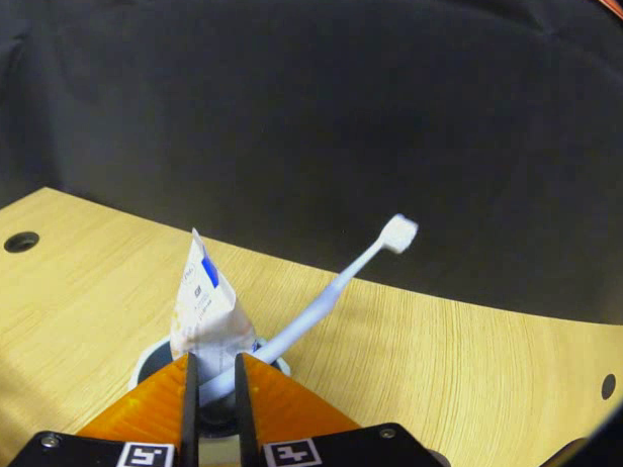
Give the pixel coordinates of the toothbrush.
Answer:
(328, 298)

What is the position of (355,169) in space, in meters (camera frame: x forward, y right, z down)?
(0.273, 0.040, -0.060)

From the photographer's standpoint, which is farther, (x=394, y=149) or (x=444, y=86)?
(x=394, y=149)

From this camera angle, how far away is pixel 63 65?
0.268 m

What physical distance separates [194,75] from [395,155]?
195 mm

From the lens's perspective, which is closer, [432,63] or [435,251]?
[432,63]

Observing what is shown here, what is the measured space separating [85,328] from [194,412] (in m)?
0.241

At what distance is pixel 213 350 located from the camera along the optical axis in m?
0.133

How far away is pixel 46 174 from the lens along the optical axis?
0.411 metres

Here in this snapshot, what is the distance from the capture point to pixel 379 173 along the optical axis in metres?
0.268

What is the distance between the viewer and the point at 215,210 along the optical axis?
1.158 feet

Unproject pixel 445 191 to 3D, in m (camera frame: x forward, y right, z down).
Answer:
(0.261, 0.118, -0.037)

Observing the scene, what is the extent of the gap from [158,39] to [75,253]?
1.017 feet

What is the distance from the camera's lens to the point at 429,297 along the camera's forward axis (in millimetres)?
333

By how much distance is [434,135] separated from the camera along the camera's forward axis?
0.763 ft

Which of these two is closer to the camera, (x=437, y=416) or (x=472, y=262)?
(x=437, y=416)

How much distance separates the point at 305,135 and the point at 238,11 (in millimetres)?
134

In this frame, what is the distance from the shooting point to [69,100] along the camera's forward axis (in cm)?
30.3
